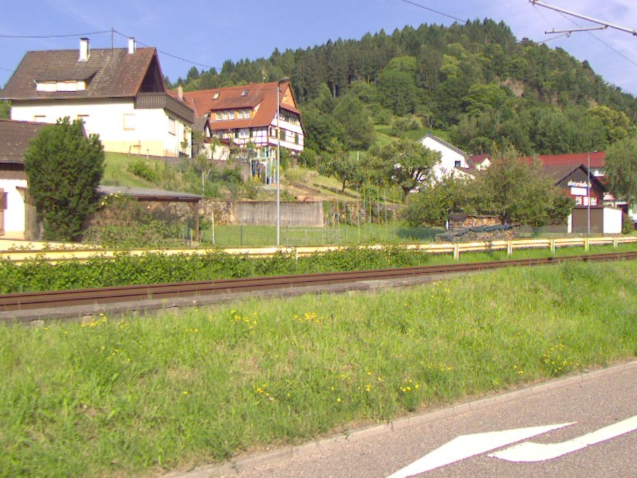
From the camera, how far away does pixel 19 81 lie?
57.8 meters

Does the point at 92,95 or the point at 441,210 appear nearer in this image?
the point at 441,210

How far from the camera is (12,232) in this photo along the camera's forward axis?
2920cm

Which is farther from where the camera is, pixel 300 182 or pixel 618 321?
pixel 300 182

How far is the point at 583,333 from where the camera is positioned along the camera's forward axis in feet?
27.7

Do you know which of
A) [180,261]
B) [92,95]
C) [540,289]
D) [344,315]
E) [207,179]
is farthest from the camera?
[92,95]

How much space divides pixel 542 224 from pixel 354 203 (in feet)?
46.6

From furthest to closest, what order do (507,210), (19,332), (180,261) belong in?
(507,210) → (180,261) → (19,332)

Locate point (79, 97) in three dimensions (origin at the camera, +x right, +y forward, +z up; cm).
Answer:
(-2054, 5642, 1168)

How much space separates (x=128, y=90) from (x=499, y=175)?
3094 cm

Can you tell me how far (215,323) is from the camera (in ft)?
20.5

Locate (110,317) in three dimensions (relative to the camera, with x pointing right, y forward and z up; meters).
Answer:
(-1.78, 5.63, -0.64)

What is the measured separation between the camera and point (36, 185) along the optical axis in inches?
1020

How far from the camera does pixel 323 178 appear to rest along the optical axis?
68133 mm

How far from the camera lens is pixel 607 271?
12605mm

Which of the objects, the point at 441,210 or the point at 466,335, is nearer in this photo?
the point at 466,335

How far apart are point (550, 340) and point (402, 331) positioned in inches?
75.7

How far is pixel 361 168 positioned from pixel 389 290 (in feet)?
170

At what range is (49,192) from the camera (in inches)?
1019

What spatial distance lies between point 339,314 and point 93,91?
53661 millimetres

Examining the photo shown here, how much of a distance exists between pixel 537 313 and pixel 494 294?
69 cm

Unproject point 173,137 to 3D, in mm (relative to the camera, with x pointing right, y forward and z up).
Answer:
(-12952, 59056, 8739)

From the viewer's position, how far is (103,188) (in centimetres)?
3139
